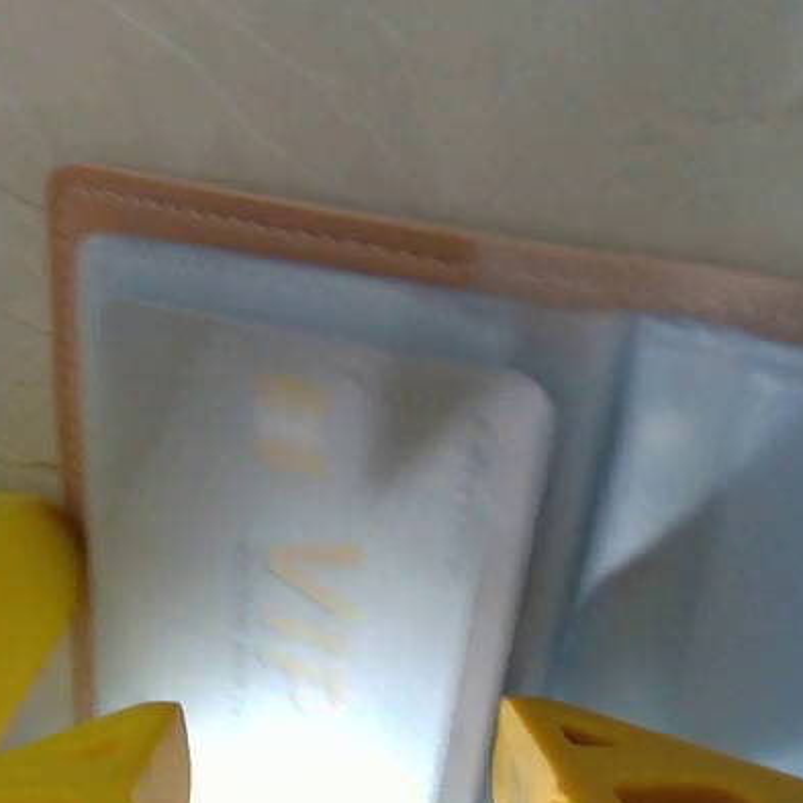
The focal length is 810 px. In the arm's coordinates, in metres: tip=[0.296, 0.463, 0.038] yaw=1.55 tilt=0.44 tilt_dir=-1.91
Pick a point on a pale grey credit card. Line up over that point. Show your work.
Pale grey credit card: at (336, 542)
Spot straight below the gripper: (392, 662)
Error right in the picture ≈ -0.007 m
Error up in the picture ≈ 0.017 m
Picture right, in the arm's axes = (cos(yaw), sin(yaw)) = (cos(1.55), sin(1.55)) = (0.021, 1.000)
Picture up, in the arm's axes = (-sin(yaw), cos(yaw)) = (-1.000, 0.021)
Move = error right × picture right + error up × picture up = -0.007 × (0.021, 1.000) + 0.017 × (-1.000, 0.021) = (-0.017, -0.007) m
New position = tip + move = (0.296, 0.463) + (-0.017, -0.007) = (0.279, 0.456) m
Length of the move = √((-0.017)² + (-0.007)²) = 0.018 m
Lined up before the move (within 0.02 m)? 0.018 < 0.02, so yes
